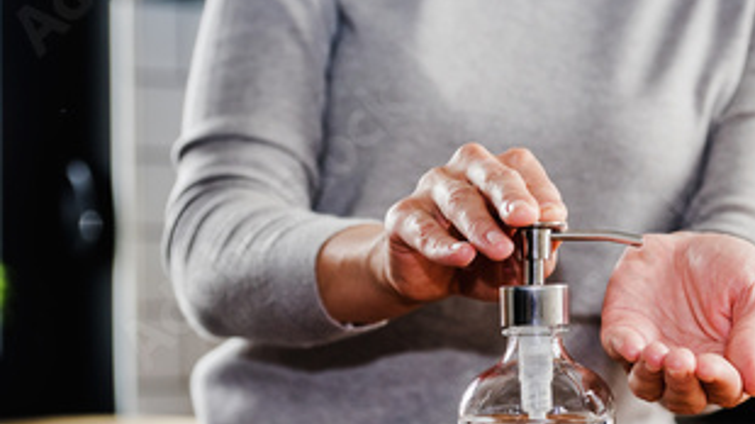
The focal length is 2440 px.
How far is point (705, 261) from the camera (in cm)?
146.6
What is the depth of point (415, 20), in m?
1.71
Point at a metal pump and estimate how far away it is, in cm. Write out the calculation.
Position in the image: (534, 276)
Edges: (502, 325), (588, 230)
Size in pixels = √((588 − 502)² + (325 − 230)²) = 128 px
Actual size ≈ 6.7 cm
Distance from the camera = focal length × actual size / size in pixels = 2440 × 6.7 / 128 = 127.7 cm
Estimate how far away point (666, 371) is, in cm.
132.8
